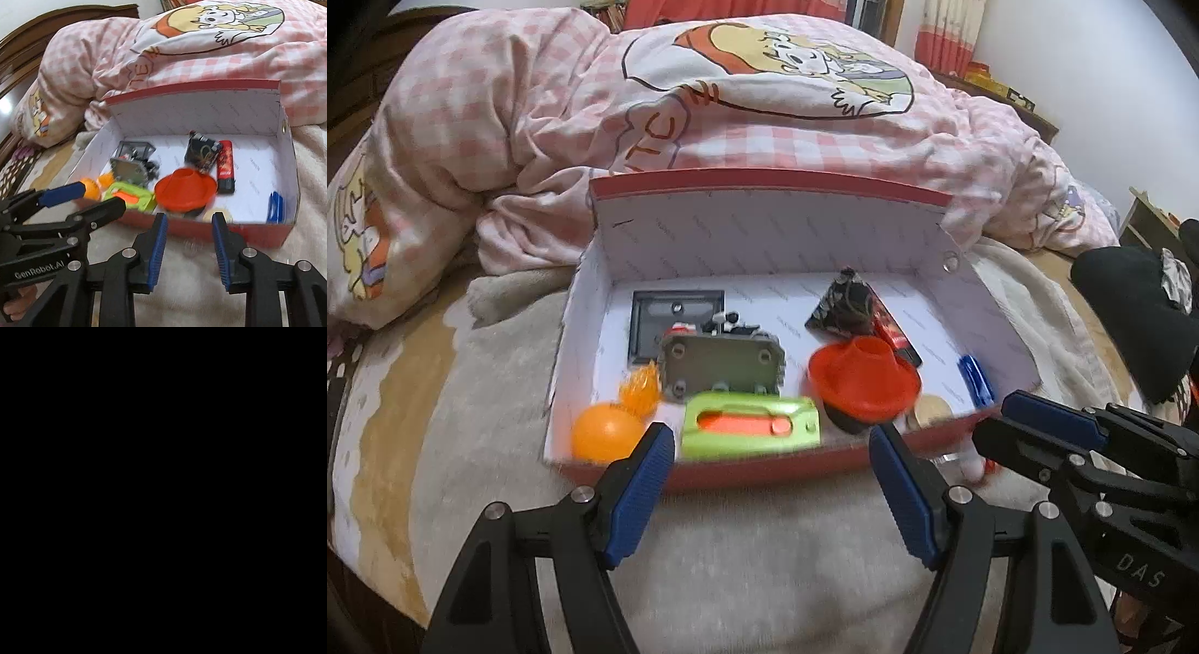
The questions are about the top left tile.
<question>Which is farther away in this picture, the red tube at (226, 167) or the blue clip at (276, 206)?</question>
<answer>the red tube</answer>
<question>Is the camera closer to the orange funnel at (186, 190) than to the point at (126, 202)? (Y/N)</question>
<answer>Y</answer>
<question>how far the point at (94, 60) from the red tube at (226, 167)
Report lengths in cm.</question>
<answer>37.8 cm</answer>
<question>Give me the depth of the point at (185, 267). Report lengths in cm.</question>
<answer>15.9 cm</answer>
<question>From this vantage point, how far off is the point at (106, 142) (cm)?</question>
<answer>31.3 cm</answer>
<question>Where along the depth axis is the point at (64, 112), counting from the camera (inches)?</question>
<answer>16.7 in</answer>
